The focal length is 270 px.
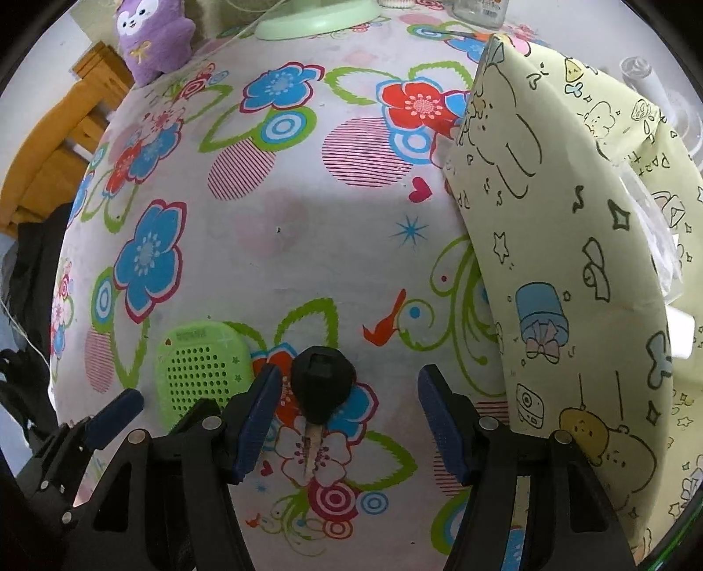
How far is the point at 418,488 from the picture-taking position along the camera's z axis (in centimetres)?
11.5

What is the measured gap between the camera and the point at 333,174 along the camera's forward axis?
152 millimetres

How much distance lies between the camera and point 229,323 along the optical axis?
143mm

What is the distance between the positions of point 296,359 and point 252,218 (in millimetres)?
89

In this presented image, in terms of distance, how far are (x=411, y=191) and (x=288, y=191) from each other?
74mm

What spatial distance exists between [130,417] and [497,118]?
0.809 feet

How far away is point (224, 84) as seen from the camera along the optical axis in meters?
0.192

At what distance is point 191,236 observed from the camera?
0.157m

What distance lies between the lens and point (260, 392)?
3.71 inches

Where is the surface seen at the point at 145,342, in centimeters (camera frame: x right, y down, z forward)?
(-14.2, 2.9, 14.8)

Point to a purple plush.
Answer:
[151,34]

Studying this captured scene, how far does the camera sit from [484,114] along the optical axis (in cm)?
7.4

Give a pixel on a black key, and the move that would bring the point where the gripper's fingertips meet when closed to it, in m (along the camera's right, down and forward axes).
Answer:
[323, 387], offset (-0.014, 0.005, -0.003)

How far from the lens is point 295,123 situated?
6.48 inches

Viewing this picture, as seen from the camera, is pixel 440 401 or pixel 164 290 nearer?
pixel 440 401

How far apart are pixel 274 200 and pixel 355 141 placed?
0.066 m

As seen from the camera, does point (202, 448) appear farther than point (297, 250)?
No

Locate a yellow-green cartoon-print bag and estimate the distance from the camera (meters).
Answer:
(571,263), 0.054 meters

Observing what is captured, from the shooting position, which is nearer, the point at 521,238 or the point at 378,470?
the point at 521,238

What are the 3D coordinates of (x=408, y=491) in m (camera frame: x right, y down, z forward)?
(0.031, 0.102, 0.116)
